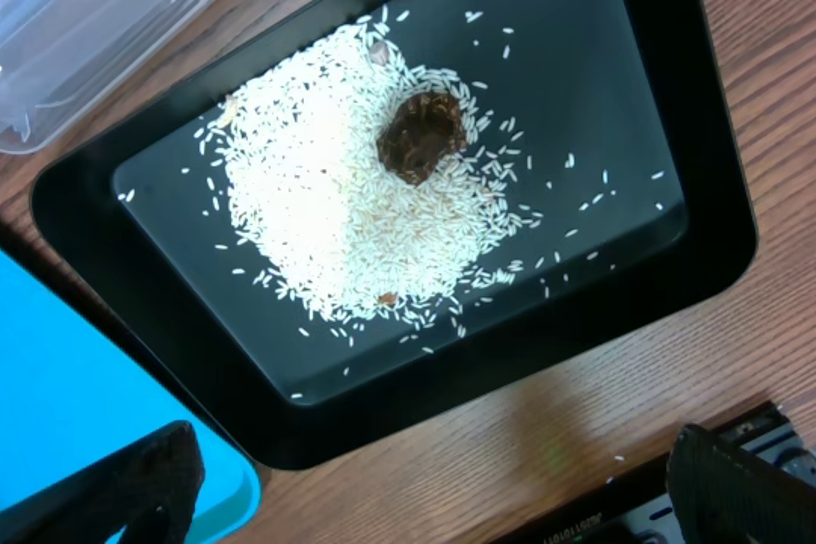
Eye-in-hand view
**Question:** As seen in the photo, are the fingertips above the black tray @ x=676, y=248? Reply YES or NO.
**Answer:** NO.

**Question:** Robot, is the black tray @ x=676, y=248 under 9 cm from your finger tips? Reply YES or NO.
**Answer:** NO.

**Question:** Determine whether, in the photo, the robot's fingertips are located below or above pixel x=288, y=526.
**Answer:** Above.

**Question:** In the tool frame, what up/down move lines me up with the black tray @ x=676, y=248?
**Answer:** Down: 2.5 cm.

